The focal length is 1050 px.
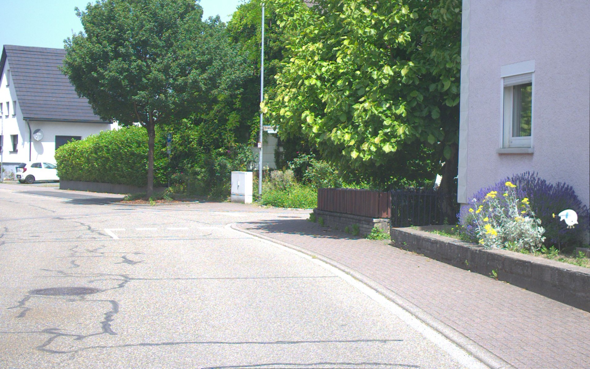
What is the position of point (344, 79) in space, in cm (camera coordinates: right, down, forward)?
(105, -207, 2160)

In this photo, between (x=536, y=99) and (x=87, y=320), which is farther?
(x=536, y=99)

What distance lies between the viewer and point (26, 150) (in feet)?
247

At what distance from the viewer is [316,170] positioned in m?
38.9

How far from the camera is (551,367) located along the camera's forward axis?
8.07 meters

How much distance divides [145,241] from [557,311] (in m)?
11.9

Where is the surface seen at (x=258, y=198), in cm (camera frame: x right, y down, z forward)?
(-127, 66, 3876)

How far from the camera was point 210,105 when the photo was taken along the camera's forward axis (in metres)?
38.6

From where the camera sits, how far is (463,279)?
13828mm

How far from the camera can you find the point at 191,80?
3608cm

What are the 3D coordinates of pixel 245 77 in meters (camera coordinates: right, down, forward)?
(-1.66, -3.57, 36.69)

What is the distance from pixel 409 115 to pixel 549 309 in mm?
9124

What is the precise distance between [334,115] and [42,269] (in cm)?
805

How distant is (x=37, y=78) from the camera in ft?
247

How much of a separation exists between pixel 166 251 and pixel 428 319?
903cm

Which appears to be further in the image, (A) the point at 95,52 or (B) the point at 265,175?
(B) the point at 265,175

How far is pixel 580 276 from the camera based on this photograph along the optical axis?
36.1 ft

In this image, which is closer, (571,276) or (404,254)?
(571,276)

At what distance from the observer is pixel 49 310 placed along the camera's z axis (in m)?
11.2

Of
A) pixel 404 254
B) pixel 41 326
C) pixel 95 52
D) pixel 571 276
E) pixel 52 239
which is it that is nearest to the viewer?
pixel 41 326

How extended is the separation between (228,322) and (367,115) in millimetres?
9692

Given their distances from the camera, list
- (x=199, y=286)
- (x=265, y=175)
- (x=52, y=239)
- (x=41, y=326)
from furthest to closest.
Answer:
(x=265, y=175), (x=52, y=239), (x=199, y=286), (x=41, y=326)

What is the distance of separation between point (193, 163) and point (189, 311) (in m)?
34.5
